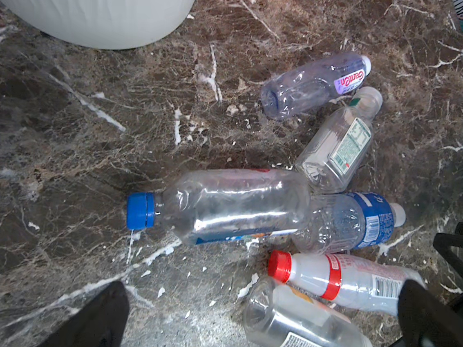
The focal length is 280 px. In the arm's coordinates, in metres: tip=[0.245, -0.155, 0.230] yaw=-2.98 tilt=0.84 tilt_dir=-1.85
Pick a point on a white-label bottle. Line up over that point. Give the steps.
White-label bottle: at (362, 285)
Going straight down, the gripper lands at: (165, 247)
Error right in the image ≈ 0.212 m
Error up in the image ≈ -0.042 m
Image right, in the arm's axes = (cos(yaw), sin(yaw)) = (cos(-2.98), sin(-2.98)) = (-0.987, -0.161)
Image up, in the arm's axes = (-sin(yaw), cos(yaw)) = (0.161, -0.987)
Move = error right · image right + error up · image up = 0.212 · (-0.987, -0.161) + (-0.042) · (0.161, -0.987) = (-0.216, 0.007) m
Target = tip + move = (0.245, -0.155) + (-0.216, 0.007) = (0.029, -0.148) m
Length of the move = √((-0.216)² + 0.007²) = 0.216 m
Lined up already (within 0.02 m)? 0.216 ≥ 0.02, so no
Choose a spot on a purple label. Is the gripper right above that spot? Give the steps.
Purple label: at (348, 82)
Going straight down, the gripper lands at: (165, 247)
Error right in the image ≈ 0.214 m
Error up in the image ≈ 0.193 m
Image right, in the arm's axes = (cos(yaw), sin(yaw)) = (cos(-2.98), sin(-2.98)) = (-0.987, -0.161)
Image up, in the arm's axes = (-sin(yaw), cos(yaw)) = (0.161, -0.987)
Move = error right · image right + error up · image up = 0.214 · (-0.987, -0.161) + 0.193 · (0.161, -0.987) = (-0.180, -0.225) m
Target = tip + move = (0.245, -0.155) + (-0.180, -0.225) = (0.065, -0.380) m
Length of the move = √((-0.180)² + (-0.225)²) = 0.288 m
Lined up (within 0.02 m)? 0.288 ≥ 0.02, so no
